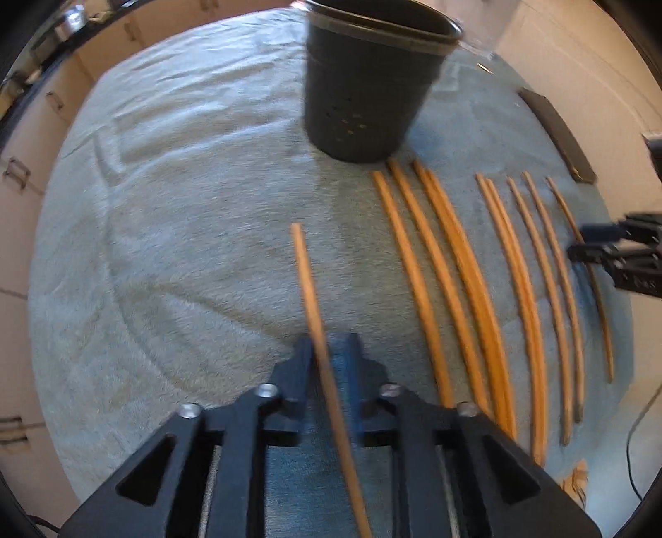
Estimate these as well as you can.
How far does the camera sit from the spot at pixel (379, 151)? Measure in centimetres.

Roughly 14.8 cm.

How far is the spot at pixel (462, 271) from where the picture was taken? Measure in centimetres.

Roughly 14.2 cm.

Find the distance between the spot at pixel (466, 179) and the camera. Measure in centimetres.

Roughly 16.2 cm.

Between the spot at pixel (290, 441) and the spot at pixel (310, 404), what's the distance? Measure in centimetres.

Roughly 5.9 cm.

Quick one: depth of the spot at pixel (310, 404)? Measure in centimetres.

Roughly 12.0 cm.

